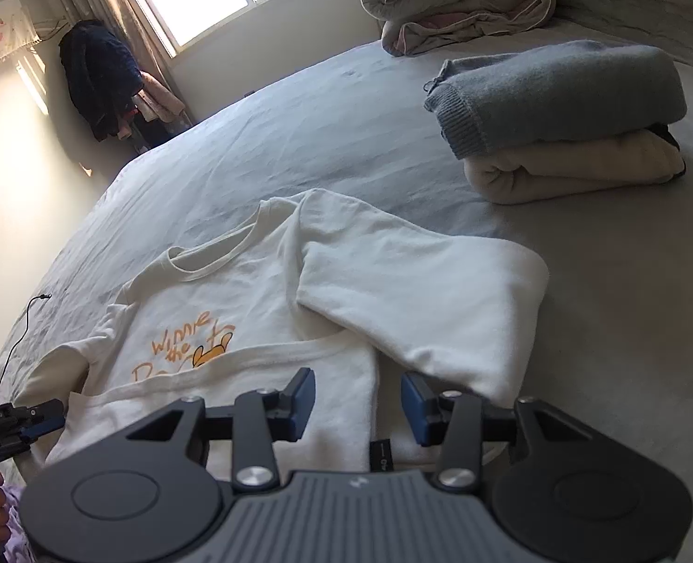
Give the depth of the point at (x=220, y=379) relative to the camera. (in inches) 7.7 inches
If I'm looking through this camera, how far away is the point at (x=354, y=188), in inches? 13.6 inches
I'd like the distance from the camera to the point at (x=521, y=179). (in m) 0.227 meters
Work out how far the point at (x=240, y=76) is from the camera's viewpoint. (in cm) 207.7 centimeters
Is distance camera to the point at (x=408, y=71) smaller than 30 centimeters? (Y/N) N
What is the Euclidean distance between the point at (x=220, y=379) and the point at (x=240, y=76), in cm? 252.1 centimeters
